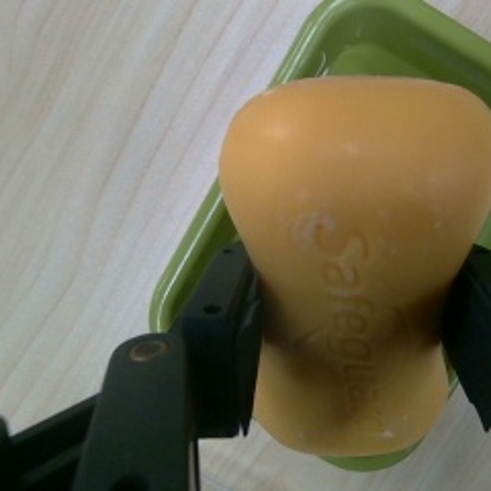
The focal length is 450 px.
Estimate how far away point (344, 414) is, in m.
0.090
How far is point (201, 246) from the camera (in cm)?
13.4
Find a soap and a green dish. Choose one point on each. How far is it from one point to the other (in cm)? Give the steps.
Soap: at (361, 158), depth ≈ 6.9 cm
Green dish: at (393, 37), depth ≈ 13.5 cm
Gap in the image plane ≈ 5.3 cm
Depth gap = 13.5 − 6.9 = 6.6 cm
Total distance = √(gap in the image plane² + depth gap²) = √(5.3² + 6.6²) = 8.5 cm
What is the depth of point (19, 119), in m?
0.163
